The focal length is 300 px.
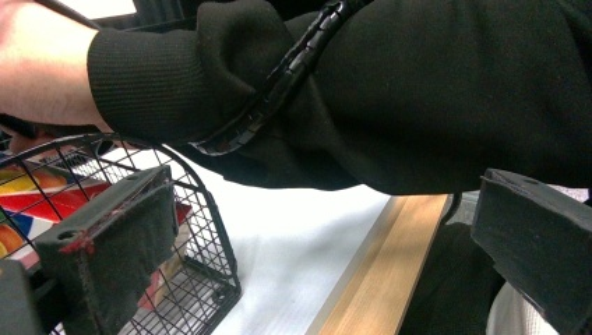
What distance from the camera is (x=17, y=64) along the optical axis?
0.14 metres

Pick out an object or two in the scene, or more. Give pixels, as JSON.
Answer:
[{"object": "basket", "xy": [210, 231]}]

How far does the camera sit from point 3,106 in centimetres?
14.7

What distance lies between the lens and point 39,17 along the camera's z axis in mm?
142

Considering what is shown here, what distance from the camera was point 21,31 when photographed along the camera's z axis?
137 mm

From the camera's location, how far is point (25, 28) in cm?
13.7
